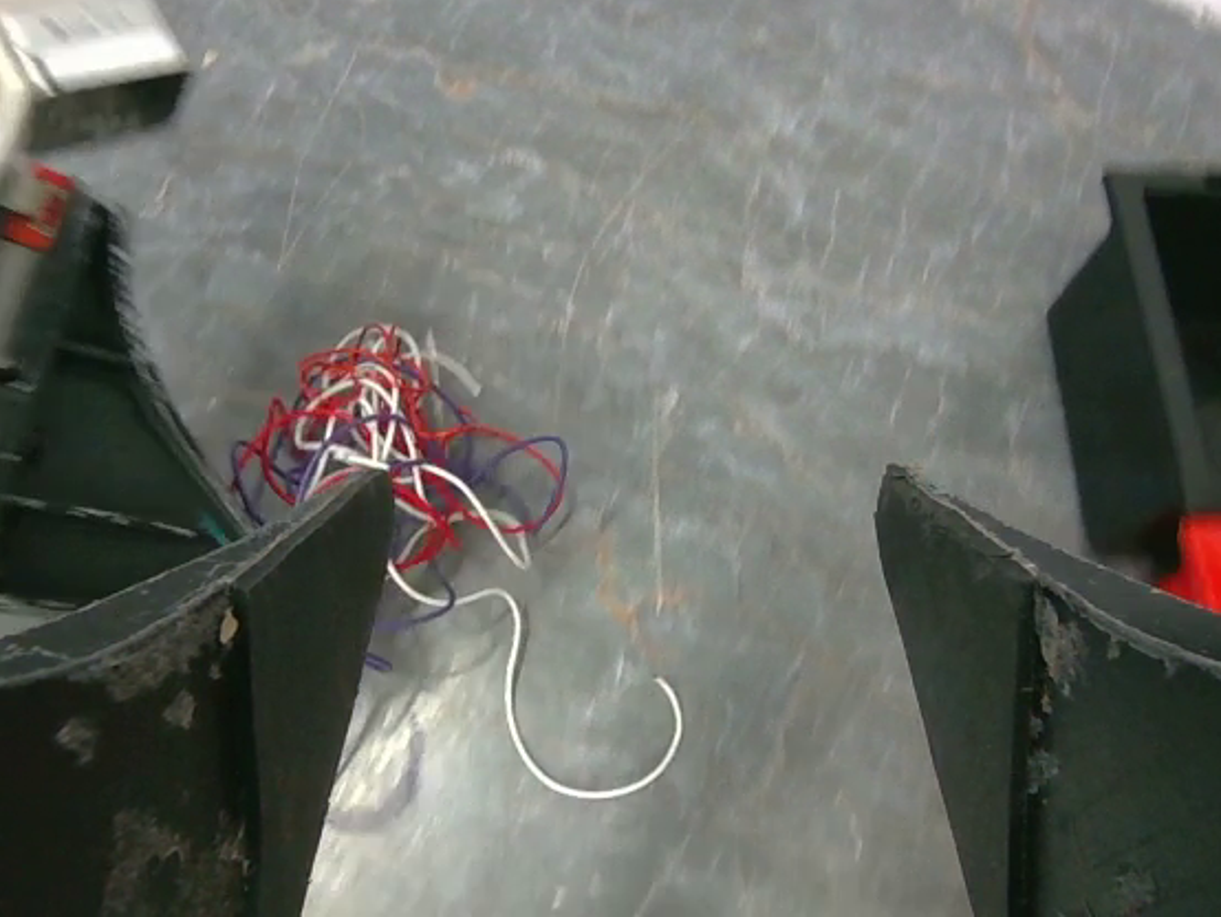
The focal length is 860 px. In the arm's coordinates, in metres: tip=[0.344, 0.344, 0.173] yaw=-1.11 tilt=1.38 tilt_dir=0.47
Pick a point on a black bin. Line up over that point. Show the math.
Black bin: at (1204, 322)
Spot straight below the gripper: (645, 670)
Gap right in the picture ≈ 0.225 m
Gap up in the picture ≈ 0.129 m
Picture right, in the arm's axes = (cos(yaw), sin(yaw)) = (cos(-1.11), sin(-1.11)) = (0.445, -0.896)
Picture up, in the arm's axes = (-sin(yaw), cos(yaw)) = (0.896, 0.445)
Move = gap right × picture right + gap up × picture up = 0.225 × (0.445, -0.896) + 0.129 × (0.896, 0.445) = (0.216, -0.144) m
New position = tip + move = (0.344, 0.344) + (0.216, -0.144) = (0.560, 0.200) m
Length of the move = √(0.216² + (-0.144)²) = 0.260 m
Already lined up (within 0.02 m)? 0.260 ≥ 0.02, so no
